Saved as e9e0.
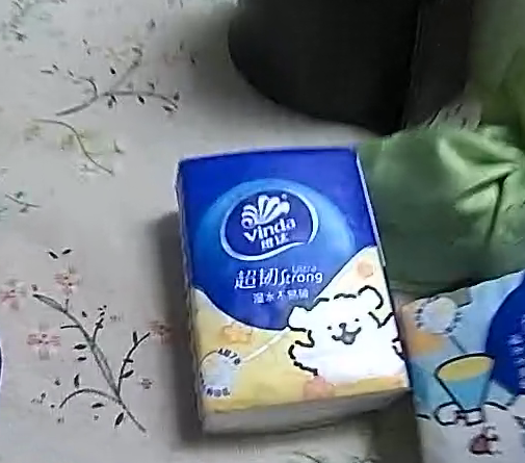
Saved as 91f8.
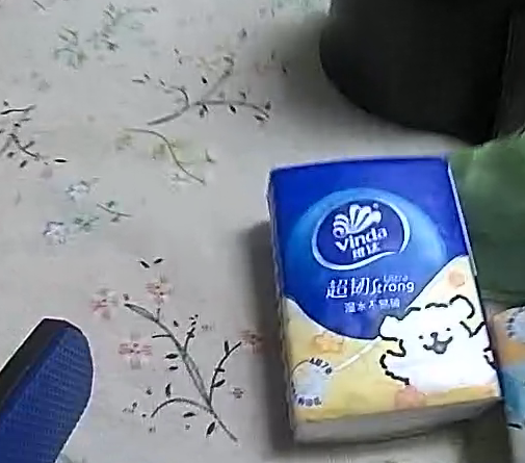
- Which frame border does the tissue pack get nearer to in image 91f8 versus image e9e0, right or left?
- right
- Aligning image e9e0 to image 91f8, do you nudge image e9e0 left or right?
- right
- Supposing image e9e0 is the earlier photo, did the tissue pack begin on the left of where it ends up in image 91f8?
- yes
